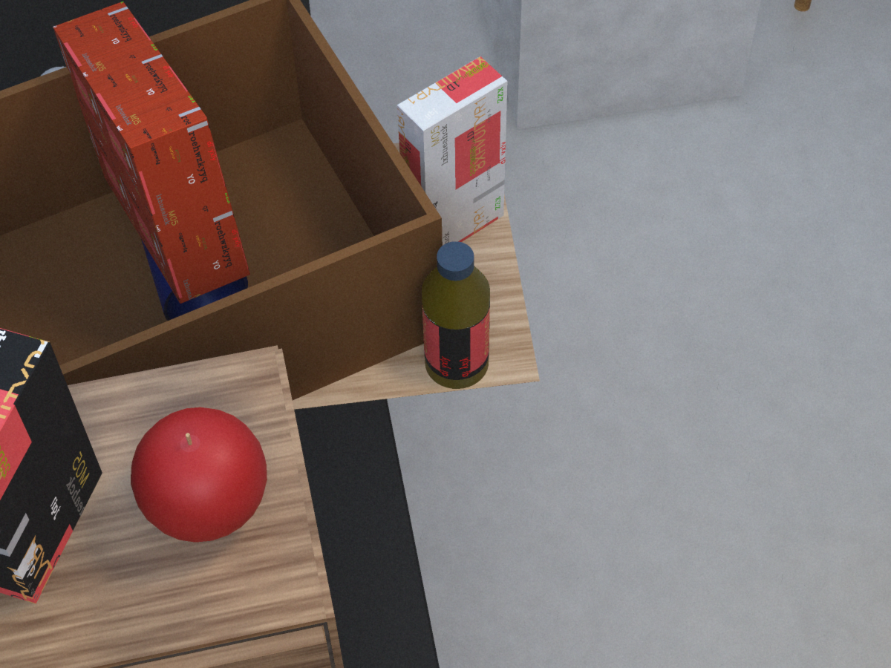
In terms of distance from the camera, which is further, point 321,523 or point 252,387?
point 321,523

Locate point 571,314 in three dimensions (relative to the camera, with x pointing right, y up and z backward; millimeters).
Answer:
(196, 31, -2465)

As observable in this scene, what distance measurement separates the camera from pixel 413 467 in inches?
91.23

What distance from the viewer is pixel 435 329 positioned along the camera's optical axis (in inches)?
52.05

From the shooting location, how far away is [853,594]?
219.8cm

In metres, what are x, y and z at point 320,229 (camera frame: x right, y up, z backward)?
(-0.117, 0.098, -1.486)

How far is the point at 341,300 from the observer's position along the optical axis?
130.4 centimetres

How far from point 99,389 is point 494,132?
0.477 m

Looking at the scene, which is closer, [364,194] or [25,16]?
[364,194]

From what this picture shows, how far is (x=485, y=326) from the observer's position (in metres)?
1.334

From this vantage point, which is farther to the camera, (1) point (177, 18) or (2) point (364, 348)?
(1) point (177, 18)

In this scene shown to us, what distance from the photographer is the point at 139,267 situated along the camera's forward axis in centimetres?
146.4

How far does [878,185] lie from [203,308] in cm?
164.8

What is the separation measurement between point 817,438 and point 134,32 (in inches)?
53.38

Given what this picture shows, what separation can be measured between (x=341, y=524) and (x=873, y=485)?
1.203m

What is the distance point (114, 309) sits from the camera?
1.438 metres

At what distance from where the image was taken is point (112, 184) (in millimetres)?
1424
